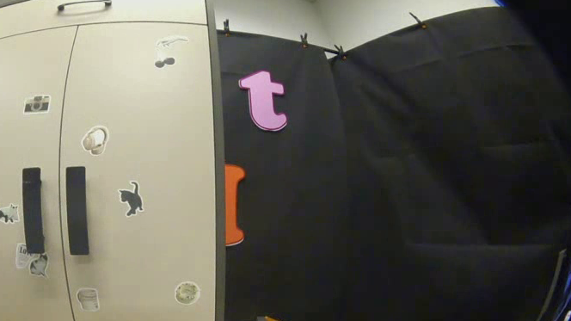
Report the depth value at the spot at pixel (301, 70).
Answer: 130.0 centimeters
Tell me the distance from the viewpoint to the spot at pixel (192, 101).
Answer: 45.5 centimeters
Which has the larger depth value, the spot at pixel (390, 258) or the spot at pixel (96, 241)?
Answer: the spot at pixel (390, 258)
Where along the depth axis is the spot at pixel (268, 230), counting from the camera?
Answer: 108.7 centimeters
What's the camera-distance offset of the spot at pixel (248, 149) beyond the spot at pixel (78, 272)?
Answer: 78.9 centimeters
